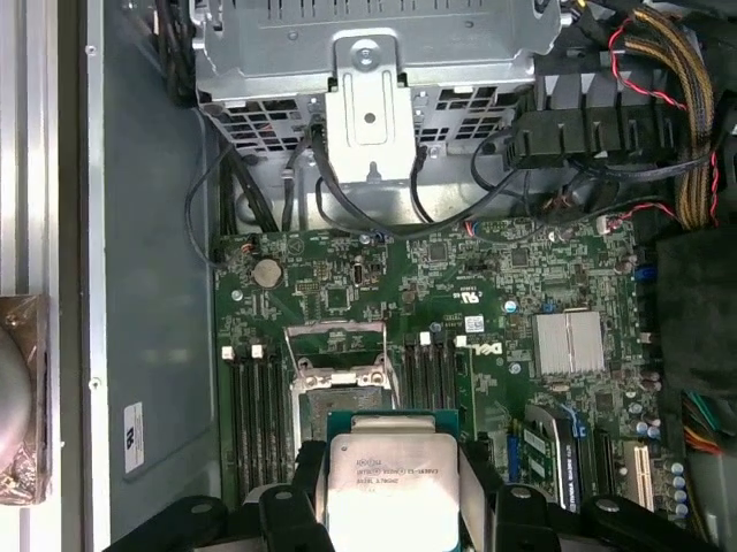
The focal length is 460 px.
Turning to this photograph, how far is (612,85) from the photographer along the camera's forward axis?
255 mm

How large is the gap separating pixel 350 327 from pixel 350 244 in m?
0.06

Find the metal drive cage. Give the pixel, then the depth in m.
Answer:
(369, 69), 0.255 m

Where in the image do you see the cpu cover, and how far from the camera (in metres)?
[335,328], 0.326 metres

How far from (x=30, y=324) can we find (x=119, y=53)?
23.5cm

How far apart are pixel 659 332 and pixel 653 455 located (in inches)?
3.35

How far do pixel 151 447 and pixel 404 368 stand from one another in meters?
0.17

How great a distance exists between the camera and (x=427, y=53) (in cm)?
25.6

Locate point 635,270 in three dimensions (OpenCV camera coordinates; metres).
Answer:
(0.192, -0.007, 0.323)

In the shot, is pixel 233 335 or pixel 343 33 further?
pixel 233 335

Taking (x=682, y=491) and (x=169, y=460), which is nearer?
(x=169, y=460)

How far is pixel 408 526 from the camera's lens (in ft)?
0.48

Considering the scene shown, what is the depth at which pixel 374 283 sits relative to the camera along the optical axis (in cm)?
32.8

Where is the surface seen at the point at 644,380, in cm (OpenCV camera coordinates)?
(19.5, 7.0, 31.8)

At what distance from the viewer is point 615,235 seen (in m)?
0.33

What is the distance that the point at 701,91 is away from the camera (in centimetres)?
23.5

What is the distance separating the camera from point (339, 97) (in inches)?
10.01

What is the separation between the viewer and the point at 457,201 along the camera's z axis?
0.34m

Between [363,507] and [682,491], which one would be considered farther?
[682,491]
